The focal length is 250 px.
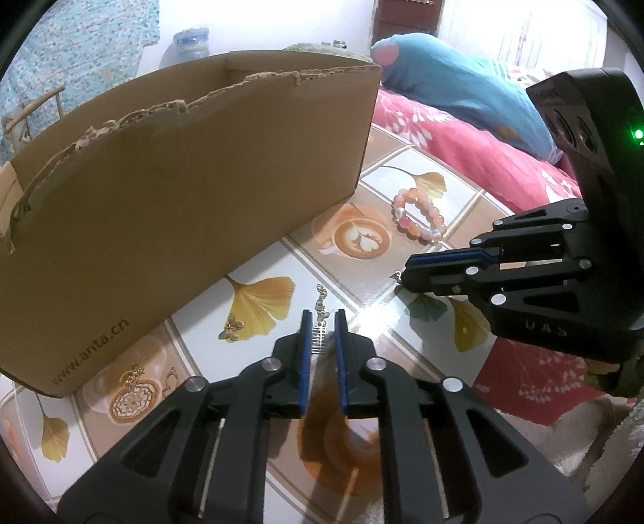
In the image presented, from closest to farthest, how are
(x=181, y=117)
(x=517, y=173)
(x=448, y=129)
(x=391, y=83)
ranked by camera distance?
1. (x=181, y=117)
2. (x=517, y=173)
3. (x=448, y=129)
4. (x=391, y=83)

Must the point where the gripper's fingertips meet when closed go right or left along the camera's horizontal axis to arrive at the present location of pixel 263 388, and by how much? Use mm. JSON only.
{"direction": "left", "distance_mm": 18}

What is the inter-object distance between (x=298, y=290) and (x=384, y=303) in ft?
0.18

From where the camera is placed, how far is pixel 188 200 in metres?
0.09

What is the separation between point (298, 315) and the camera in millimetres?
138

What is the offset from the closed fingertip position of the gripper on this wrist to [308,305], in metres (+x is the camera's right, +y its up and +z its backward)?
(-0.009, 0.007, -0.012)

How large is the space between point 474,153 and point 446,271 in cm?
25.5

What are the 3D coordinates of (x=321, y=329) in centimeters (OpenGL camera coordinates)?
(-0.1, -4.0, -13.2)

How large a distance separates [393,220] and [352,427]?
156mm

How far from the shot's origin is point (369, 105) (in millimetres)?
140

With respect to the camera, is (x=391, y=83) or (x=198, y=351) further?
(x=391, y=83)

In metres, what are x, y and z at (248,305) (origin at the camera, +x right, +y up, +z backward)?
(-0.044, -0.028, -0.138)

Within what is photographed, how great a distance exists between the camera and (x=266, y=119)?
9.7 cm

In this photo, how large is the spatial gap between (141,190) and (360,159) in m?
0.15

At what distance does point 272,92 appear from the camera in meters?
0.09

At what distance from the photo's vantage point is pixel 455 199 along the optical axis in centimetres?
21.4

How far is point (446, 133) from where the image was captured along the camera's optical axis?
29.4cm

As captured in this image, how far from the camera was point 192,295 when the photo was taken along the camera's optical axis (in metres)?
0.13

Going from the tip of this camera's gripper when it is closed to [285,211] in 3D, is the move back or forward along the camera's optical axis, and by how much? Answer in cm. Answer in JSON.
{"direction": "forward", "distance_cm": 2.4}

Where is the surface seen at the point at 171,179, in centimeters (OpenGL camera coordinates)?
(-6.0, 3.0, -8.0)

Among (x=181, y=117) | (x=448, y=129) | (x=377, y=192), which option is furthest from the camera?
(x=448, y=129)

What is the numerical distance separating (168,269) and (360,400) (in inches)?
4.10

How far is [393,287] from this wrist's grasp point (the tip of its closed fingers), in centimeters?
5.5

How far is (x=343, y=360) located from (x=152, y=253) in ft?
0.31

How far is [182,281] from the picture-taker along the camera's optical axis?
0.390ft

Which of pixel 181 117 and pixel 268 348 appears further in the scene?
pixel 268 348

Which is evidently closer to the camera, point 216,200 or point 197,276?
point 216,200
